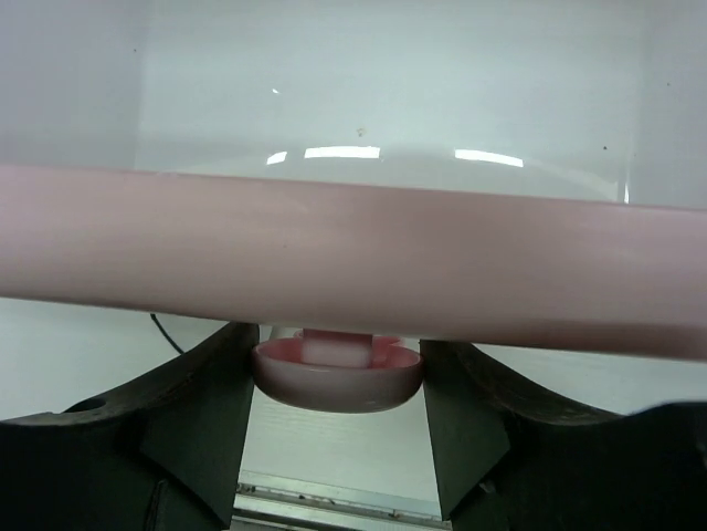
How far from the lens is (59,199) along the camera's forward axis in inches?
3.82

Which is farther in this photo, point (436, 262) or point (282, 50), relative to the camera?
point (282, 50)

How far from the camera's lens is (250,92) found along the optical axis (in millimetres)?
238

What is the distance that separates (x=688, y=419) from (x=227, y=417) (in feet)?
0.318

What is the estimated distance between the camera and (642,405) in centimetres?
27.8

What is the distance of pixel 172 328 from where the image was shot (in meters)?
0.316

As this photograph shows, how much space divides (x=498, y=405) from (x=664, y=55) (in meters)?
0.271

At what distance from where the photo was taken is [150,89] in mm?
249

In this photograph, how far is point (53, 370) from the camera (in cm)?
33.2

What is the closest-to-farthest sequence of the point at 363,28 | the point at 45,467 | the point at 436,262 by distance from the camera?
the point at 45,467 < the point at 436,262 < the point at 363,28

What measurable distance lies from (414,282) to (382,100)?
0.546 feet

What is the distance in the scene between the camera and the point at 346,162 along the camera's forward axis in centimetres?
23.7

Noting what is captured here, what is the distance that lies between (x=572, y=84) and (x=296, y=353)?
0.681 ft

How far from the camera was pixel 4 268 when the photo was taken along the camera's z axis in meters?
0.098

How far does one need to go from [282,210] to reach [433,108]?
0.531 ft

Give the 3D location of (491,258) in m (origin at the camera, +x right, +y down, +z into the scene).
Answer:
(0.028, -0.002, 0.092)

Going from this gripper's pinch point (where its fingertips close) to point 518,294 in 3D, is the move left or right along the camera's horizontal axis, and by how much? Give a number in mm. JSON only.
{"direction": "right", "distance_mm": 39}

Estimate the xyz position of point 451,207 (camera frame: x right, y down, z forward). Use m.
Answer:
(0.020, -0.013, 0.094)

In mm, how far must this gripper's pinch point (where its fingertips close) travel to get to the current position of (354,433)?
179

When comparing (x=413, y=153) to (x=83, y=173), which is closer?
(x=83, y=173)

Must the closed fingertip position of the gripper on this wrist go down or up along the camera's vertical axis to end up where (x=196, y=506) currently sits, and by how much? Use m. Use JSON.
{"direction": "down", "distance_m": 0.029}

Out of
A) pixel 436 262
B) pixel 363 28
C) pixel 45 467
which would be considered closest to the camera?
pixel 45 467

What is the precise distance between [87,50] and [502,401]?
1.026 ft

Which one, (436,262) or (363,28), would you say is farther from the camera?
(363,28)

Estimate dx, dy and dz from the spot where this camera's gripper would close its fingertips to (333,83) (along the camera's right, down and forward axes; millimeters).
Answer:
(-7, -118, 85)

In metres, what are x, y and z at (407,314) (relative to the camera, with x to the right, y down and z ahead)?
(0.011, 0.010, 0.094)

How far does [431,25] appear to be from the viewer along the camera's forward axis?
22.7 centimetres
